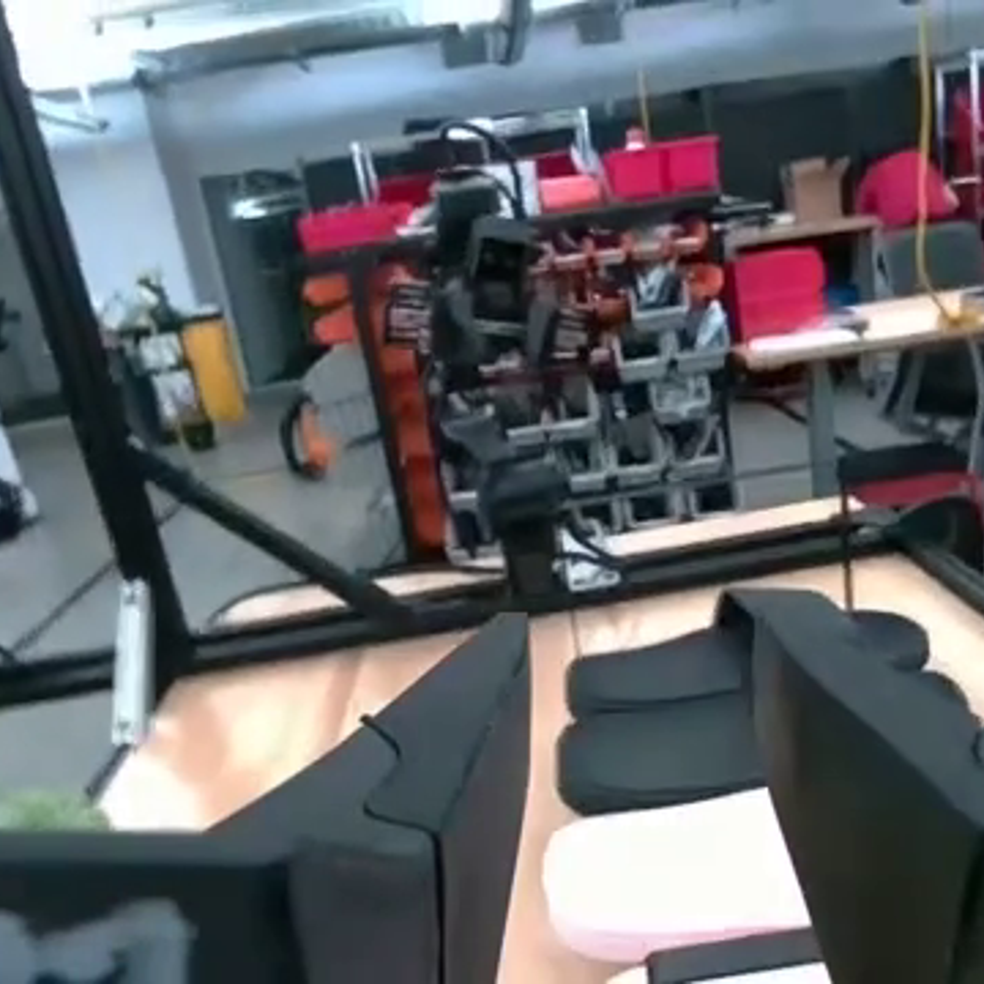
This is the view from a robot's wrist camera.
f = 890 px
Question: How far would the fingers have to move in a straight line to touch the pink slide at (673, 876)?
Answer: Approximately 33.1 centimetres.

